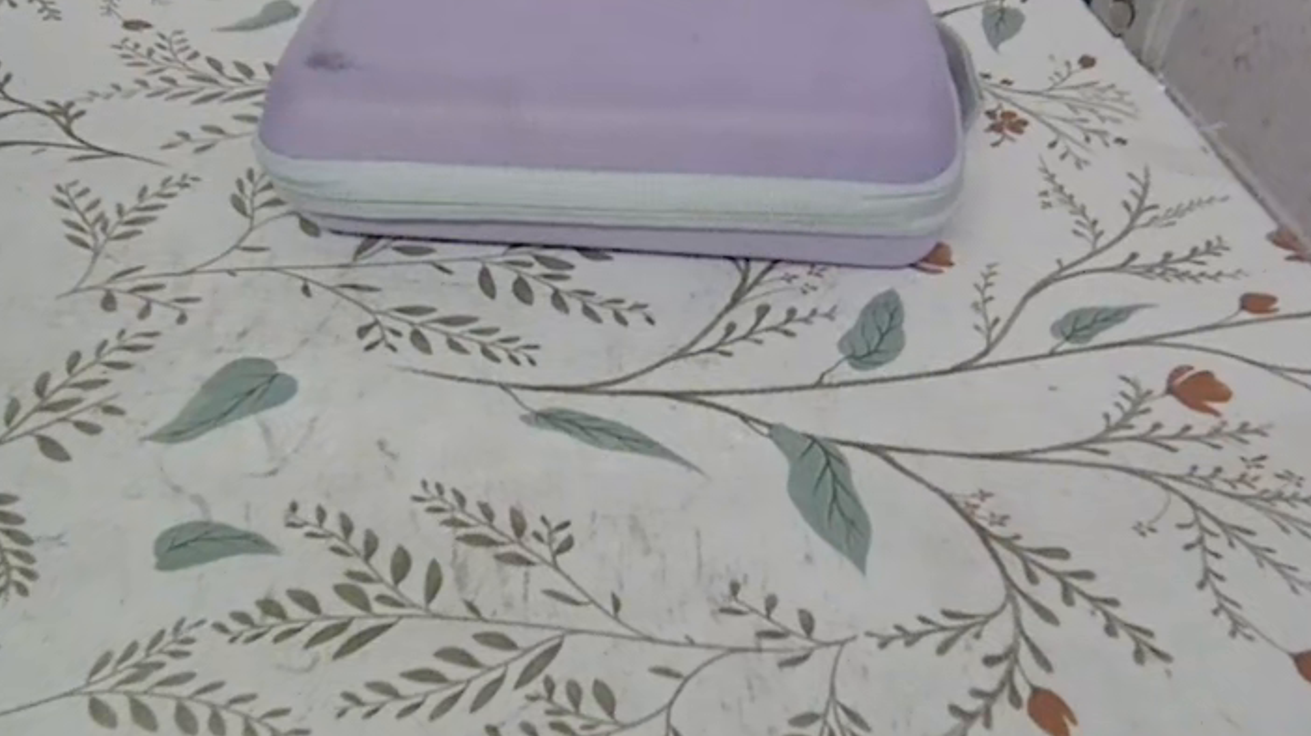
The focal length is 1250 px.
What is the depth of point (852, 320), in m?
0.31
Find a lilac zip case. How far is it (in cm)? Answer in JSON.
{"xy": [607, 122], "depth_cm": 31.7}
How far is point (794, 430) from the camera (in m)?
0.28
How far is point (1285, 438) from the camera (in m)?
0.29
